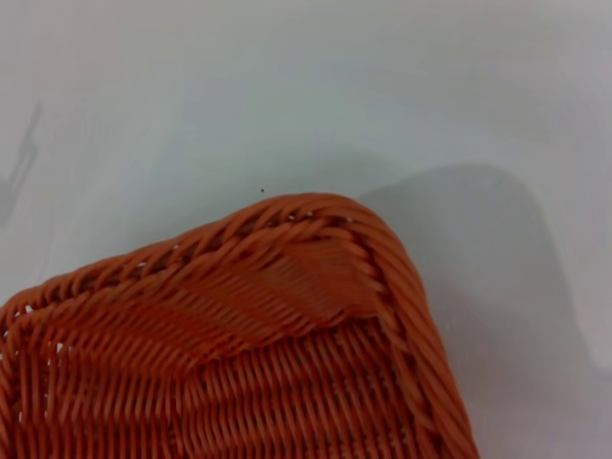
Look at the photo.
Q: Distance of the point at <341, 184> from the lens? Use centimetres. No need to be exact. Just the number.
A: 29
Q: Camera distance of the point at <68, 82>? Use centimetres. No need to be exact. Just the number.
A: 40
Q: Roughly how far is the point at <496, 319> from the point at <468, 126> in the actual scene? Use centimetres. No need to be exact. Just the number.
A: 9
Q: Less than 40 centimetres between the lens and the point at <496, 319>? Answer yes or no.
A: yes
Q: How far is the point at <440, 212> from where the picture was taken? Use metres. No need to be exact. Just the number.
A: 0.26
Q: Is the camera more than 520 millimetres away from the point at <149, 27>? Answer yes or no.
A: no
